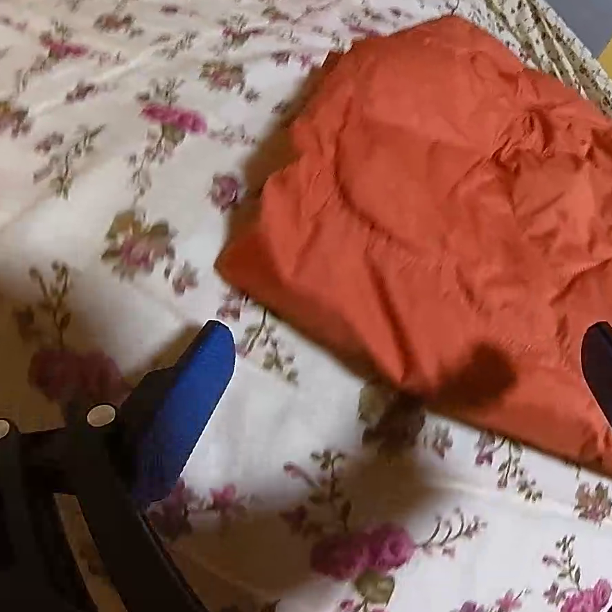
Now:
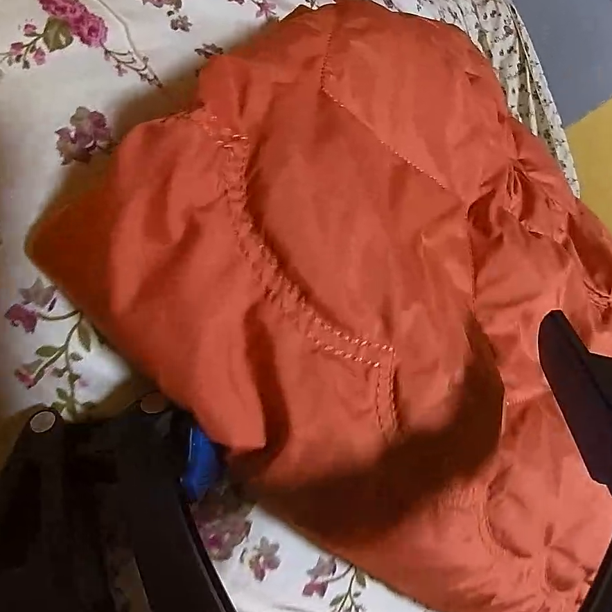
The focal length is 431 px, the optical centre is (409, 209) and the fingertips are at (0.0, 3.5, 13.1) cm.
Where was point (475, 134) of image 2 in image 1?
[483, 103]
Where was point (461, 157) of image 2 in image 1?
[475, 124]
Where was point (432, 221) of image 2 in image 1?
[464, 175]
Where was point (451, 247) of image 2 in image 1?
[482, 188]
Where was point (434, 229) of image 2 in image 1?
[467, 180]
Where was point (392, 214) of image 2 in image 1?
[432, 182]
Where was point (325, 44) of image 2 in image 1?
[353, 86]
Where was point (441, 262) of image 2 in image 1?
[477, 199]
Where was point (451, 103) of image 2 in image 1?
[459, 88]
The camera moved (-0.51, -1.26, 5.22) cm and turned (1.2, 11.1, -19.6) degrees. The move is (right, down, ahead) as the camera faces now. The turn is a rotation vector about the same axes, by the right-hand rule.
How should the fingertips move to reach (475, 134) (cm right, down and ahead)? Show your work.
Match in image 1: (483, 103)
Lens distortion: too large to triangulate
Depth ~ 16.7 cm
Right of the camera = (x - centre x) * depth / focal length = (475 - 409) * 16.7 / 431 = 2.6 cm
Down from the camera = (y - centre y) * depth / focal length = (134 - 209) * 16.7 / 431 = -2.9 cm
Offset = (right, down, depth) - fingertips = (2.6, -2.9, 16.7) - (0.0, 3.5, 13.1) = (2.6, -6.4, 3.6) cm
Is that point where the fingertips would close? no
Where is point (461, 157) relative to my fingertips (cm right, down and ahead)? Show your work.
Match in image 1: (475, 124)
Lens distortion: too large to triangulate
Depth ~ 15.8 cm
Right of the camera = (x - centre x) * depth / focal length = (461 - 409) * 15.8 / 431 = 1.9 cm
Down from the camera = (y - centre y) * depth / focal length = (157 - 209) * 15.8 / 431 = -1.9 cm
Offset = (right, down, depth) - fingertips = (1.9, -1.9, 15.8) - (0.0, 3.5, 13.1) = (1.9, -5.4, 2.7) cm
Is that point where the fingertips would close? no
